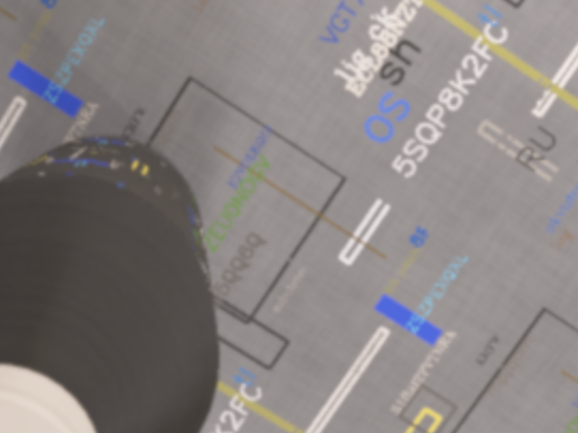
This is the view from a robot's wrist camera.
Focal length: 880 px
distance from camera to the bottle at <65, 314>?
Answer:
138 millimetres
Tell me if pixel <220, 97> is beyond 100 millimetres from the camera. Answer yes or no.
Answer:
Yes
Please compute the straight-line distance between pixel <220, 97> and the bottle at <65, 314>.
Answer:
174 millimetres
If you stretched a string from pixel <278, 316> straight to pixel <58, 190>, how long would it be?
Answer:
165 millimetres
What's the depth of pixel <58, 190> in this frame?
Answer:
162 millimetres
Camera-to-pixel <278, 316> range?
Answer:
317 millimetres
